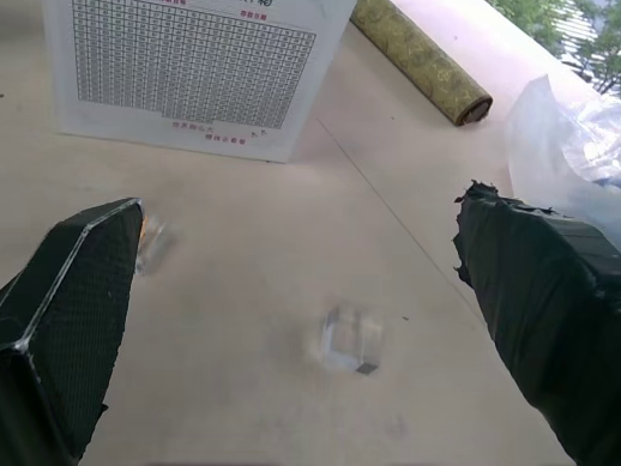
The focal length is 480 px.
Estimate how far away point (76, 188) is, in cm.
29.6
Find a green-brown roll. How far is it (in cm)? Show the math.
Pixel: (416, 53)
Endpoints: (399, 68), (429, 38)
Size in the image = √((429 − 399)² + (68 − 38)²) = 42 px
True size ≈ 3.6 cm
Depth = focal length × true size ÷ size in the image = 480 × 3.6 ÷ 42 = 41.1 cm
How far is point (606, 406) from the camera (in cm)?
6.3
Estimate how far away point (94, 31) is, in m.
0.270
